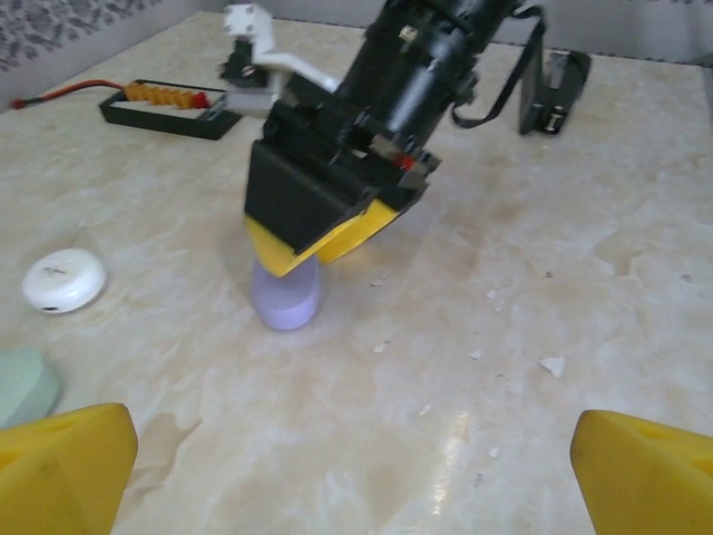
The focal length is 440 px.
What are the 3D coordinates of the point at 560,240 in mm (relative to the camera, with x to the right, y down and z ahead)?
(150, -22, 309)

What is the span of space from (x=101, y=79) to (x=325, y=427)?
21.17 inches

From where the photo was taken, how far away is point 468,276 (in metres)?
0.29

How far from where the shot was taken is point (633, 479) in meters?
0.07

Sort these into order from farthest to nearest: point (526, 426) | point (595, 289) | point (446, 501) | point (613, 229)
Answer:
point (613, 229), point (595, 289), point (526, 426), point (446, 501)

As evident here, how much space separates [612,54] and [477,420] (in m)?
0.60

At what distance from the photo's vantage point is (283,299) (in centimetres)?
25.5

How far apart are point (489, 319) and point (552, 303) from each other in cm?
4.2

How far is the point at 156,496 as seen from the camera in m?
0.21

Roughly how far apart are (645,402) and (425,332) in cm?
11.9

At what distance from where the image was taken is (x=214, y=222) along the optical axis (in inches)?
13.47

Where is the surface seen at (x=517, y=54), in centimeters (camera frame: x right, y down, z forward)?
(20.8, -26.8, 53.6)

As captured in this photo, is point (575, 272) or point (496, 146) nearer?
point (575, 272)

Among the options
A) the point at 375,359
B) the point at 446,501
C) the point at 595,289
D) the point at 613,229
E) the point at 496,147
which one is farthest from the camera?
the point at 496,147

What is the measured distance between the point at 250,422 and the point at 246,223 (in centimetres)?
10.4

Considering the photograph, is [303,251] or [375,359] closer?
[303,251]

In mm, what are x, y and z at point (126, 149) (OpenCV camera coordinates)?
(-217, -118, 423)

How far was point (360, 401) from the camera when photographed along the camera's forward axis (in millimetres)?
234

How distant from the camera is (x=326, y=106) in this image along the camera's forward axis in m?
0.20

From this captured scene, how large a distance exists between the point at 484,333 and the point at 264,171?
156 millimetres

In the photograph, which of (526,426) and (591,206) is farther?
(591,206)

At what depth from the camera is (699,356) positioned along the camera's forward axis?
242 mm

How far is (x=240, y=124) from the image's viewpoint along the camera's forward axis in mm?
447
